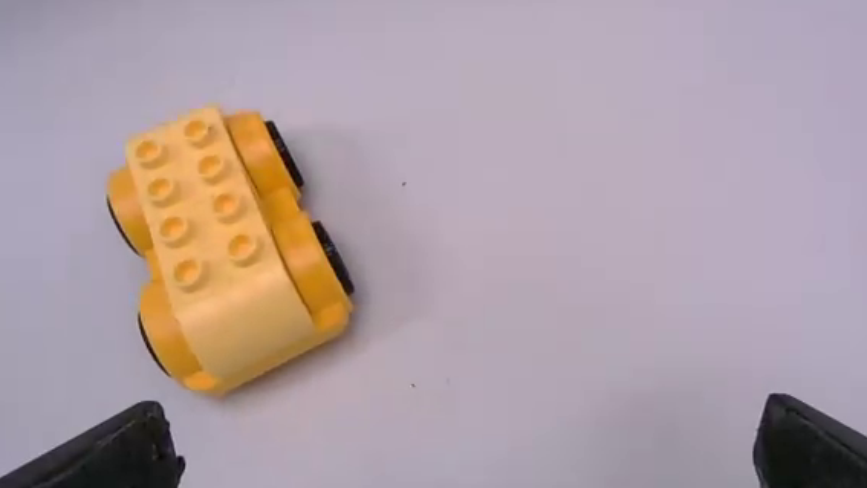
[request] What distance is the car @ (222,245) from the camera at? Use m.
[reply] 0.173
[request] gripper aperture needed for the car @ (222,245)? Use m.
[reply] 0.052
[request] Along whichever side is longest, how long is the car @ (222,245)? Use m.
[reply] 0.088
